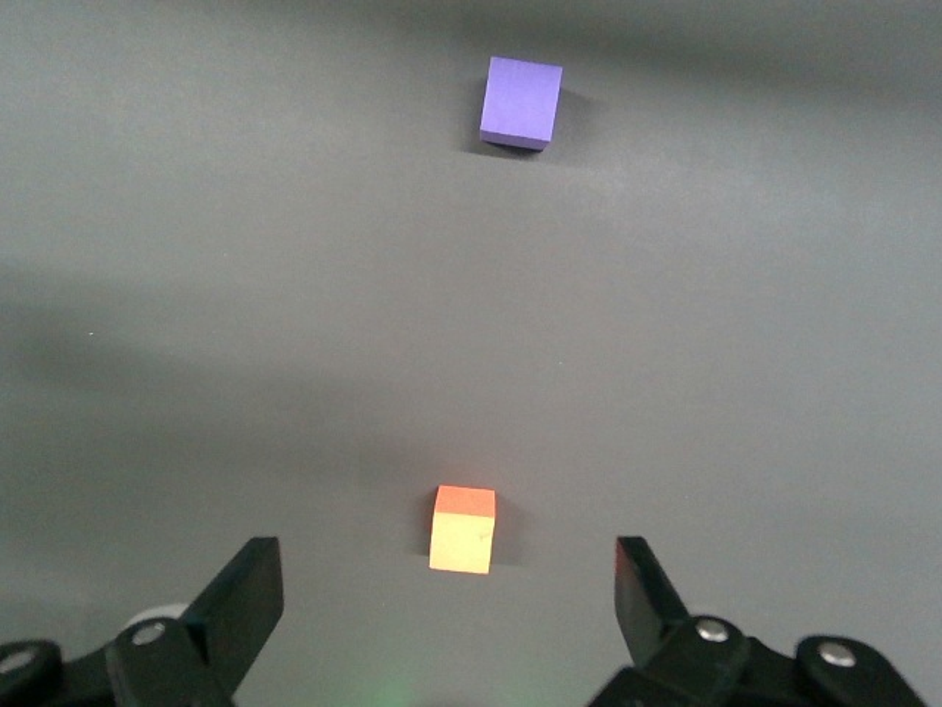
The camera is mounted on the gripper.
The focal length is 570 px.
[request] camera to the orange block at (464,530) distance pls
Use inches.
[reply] 21.9
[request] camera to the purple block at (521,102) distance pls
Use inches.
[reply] 18.8
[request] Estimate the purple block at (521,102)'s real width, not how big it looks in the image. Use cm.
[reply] 6.2
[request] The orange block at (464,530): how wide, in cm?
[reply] 6.0
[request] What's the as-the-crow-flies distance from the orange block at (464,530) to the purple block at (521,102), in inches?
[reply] 15.6
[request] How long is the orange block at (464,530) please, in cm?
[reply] 8.7
